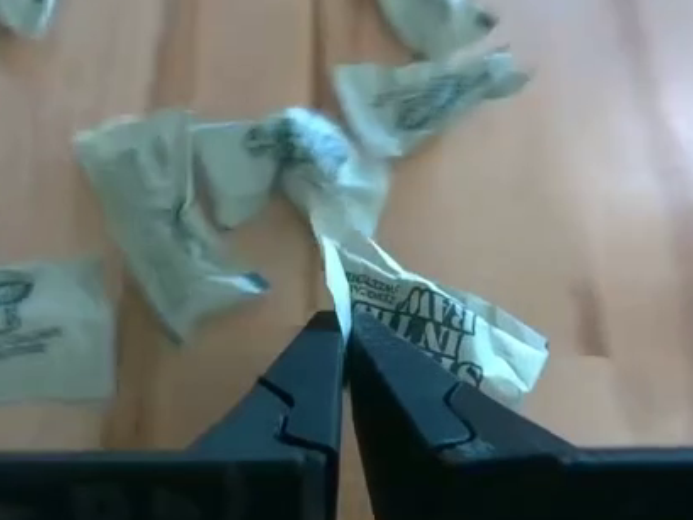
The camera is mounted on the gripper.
### Taking the surface at column 82, row 403 as the reference, how far behind it is the surface at column 604, row 195 in depth? No need to be exact.
0.07 meters

### Taking the surface at column 21, row 117 as the reference, how far behind it is the surface at column 397, row 116 in depth? No need to be exact.
0.03 meters

### distance the surface at column 329, row 156 and the surface at column 383, row 170
No need to be exact.
0.02 meters

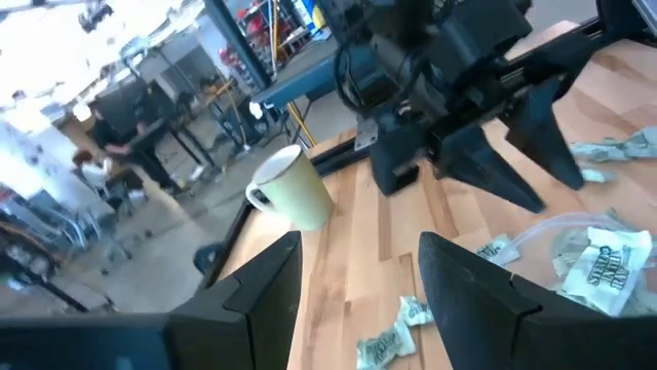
### Taking the surface at column 564, row 274 as the reference, how far behind it is the surface at column 219, row 186 in depth? No need to be exact.
3.59 meters

### Taking the surface at column 568, row 180 as the reference, how far behind it is the surface at column 92, row 218 in depth? No need to be exact.
3.61 meters

### distance the surface at column 564, row 274 and the surface at column 291, row 83
No need to be exact.
0.74 meters

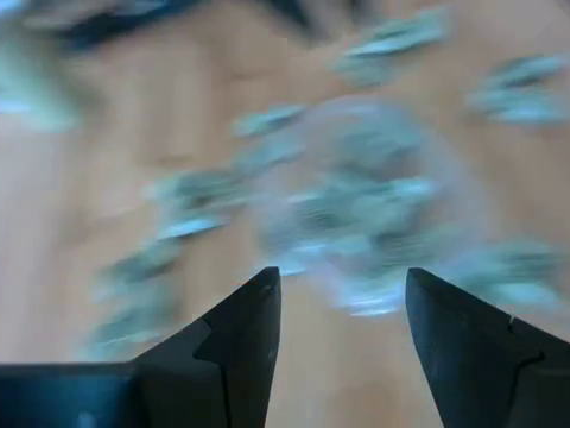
### Taking the surface at column 450, row 218 as the reference, how far behind it is the surface at column 382, row 118 in depth? No need to be exact.
0.06 meters

### Taking the surface at column 538, row 322 as the reference, how far behind it is the surface at column 109, row 120 in depth? No need to be exact.
0.24 meters

### distance the surface at column 304, row 233 and the surface at column 538, row 322
No need to be exact.
0.15 meters

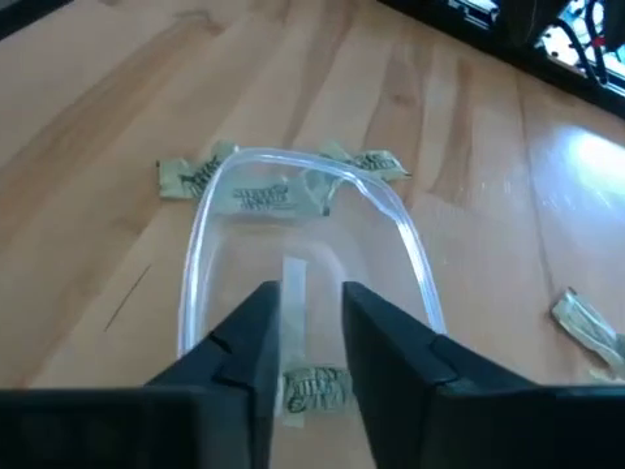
### Taking the surface at column 64, row 224 as the reference, how far behind it is the surface at column 347, row 168 in depth? No need to be exact.
0.08 meters

### Taking the surface at column 249, row 173 as the reference, how far behind it is the surface at column 223, row 60 in depth? No need to be exact.
0.06 meters

### distance the surface at column 590, row 57 and the surface at column 64, row 224
No need to be exact.
0.55 meters

